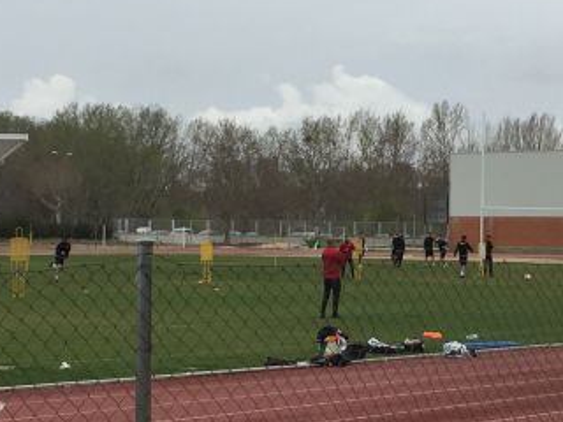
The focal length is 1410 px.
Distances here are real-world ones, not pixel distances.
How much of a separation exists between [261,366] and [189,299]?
598 inches

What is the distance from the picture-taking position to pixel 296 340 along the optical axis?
24.5m

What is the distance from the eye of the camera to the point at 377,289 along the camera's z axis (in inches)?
1610

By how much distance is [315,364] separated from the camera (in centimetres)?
2009

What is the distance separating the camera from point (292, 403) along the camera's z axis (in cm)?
1610

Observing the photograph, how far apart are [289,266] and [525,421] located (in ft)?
144

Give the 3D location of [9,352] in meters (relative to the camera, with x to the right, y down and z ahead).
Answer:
(-4.13, 2.18, 22.20)

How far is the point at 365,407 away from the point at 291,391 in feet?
5.95

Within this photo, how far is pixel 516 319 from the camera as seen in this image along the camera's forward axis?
95.1 ft

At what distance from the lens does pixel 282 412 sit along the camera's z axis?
50.5ft

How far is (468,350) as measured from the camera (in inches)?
826

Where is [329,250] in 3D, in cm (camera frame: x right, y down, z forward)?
(101, 82, 2910)

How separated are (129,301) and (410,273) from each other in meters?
20.5

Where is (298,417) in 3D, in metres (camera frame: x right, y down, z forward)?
(0.18, 2.19, 14.96)

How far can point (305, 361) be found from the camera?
2047 cm

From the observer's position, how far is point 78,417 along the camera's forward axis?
15273 millimetres

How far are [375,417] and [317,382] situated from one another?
135 inches

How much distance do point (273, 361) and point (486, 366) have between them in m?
3.05
